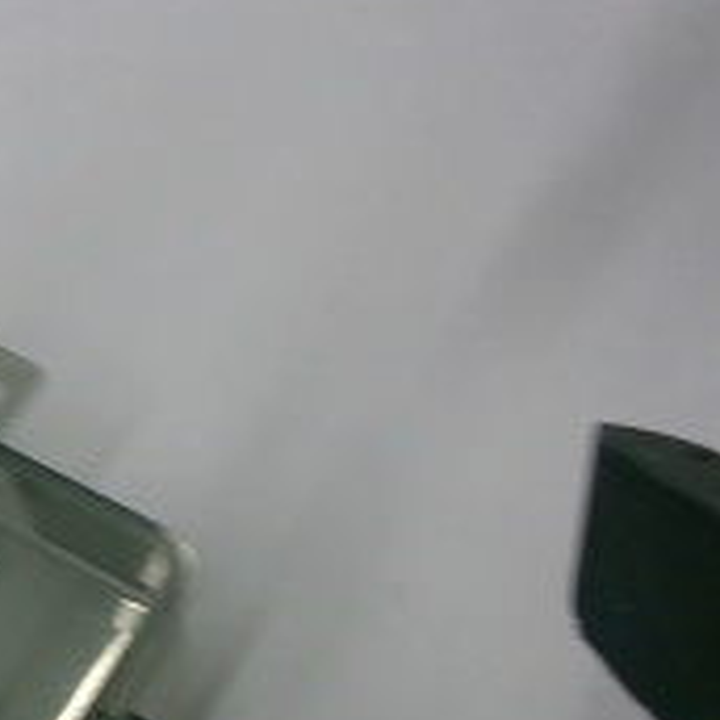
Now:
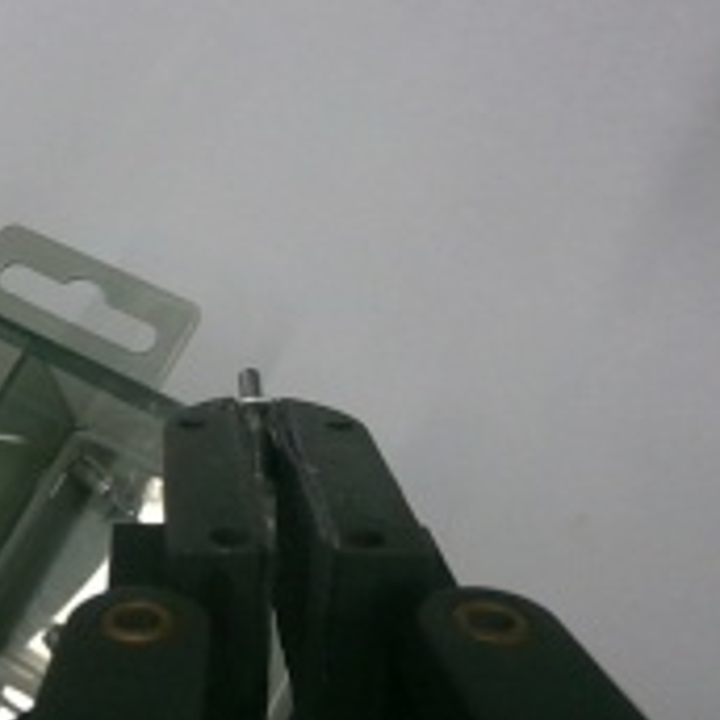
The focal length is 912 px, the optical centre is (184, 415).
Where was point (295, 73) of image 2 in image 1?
[178, 181]
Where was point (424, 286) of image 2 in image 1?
[276, 371]
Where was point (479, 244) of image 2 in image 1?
[328, 336]
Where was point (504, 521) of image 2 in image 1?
[330, 585]
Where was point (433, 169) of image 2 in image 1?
[293, 269]
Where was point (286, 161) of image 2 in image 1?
[163, 256]
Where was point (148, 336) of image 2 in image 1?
out of view
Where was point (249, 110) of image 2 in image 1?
[134, 212]
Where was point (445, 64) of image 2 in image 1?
[312, 180]
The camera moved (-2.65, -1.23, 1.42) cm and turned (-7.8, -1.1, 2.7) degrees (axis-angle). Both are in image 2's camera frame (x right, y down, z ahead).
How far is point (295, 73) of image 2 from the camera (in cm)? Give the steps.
Match in image 1: (178, 181)
Lens distortion: small
Corrected for the turn = (178, 181) rotated by (7.8, 1.1, -2.7) degrees = (181, 43)
Shift in x = 181 - 295 = -114 px
Pixels from centre = 181 - 184 = -3 px
Depth = (focal length * move right - pixels from centre * move ahead) / shift = (912 * (-2.65) - (-3) * 1.42) / (-114) = (-2416.8 - (-4.26)) / (-114) = -2412.54 / (-114) = 21.2 cm
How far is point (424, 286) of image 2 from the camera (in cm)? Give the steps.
Match in image 1: (276, 371)
Lens distortion: small
Corrected for the turn = (276, 371) rotated by (7.8, 1.1, -2.7) degrees = (290, 240)
Shift in x = 290 - 424 = -134 px
Pixels from centre = 290 - 184 = 106 px
Depth = (focal length * move right - pixels from centre * move ahead) / shift = (912 * (-2.65) - 106 * 1.42) / (-134) = (-2416.8 - 150.52) / (-134) = -2567.32 / (-134) = 19.2 cm
